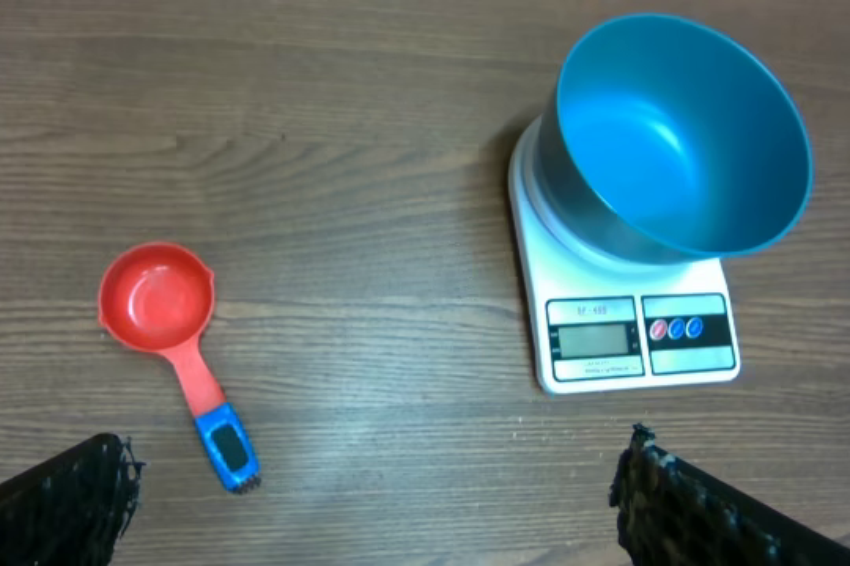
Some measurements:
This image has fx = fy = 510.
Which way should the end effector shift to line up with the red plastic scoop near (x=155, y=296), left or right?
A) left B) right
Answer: A
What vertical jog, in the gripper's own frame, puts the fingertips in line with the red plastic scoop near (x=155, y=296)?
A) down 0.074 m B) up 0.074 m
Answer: A
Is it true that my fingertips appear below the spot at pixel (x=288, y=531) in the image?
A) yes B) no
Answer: B
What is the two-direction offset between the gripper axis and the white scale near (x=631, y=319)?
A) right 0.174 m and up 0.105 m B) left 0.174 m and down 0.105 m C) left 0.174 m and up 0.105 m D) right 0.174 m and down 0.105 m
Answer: D
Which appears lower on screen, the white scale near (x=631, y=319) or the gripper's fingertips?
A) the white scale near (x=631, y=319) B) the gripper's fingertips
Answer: B
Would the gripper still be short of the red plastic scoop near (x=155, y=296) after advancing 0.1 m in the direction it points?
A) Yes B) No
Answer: A
